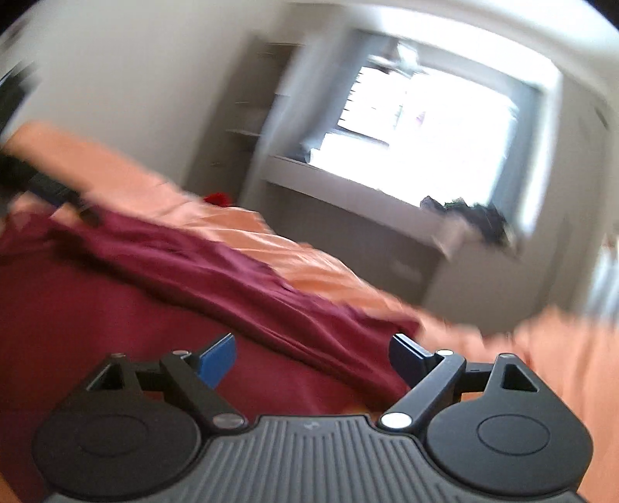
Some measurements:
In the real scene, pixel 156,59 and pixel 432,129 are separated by 2.33 m, point to point.
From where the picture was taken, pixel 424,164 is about 2.29 m away.
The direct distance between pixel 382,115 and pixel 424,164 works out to 0.69 m.
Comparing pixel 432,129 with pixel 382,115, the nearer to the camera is pixel 382,115.
